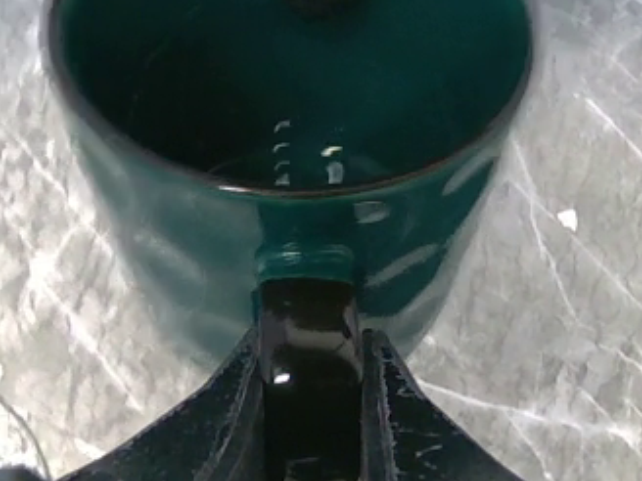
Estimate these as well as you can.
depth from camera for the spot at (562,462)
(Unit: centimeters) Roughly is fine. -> 30
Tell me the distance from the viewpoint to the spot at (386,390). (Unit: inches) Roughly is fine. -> 4
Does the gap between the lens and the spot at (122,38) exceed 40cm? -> no
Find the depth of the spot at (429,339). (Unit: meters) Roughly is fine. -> 0.31
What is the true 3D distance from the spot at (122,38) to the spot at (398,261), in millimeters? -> 75
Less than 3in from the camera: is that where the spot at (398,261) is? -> no
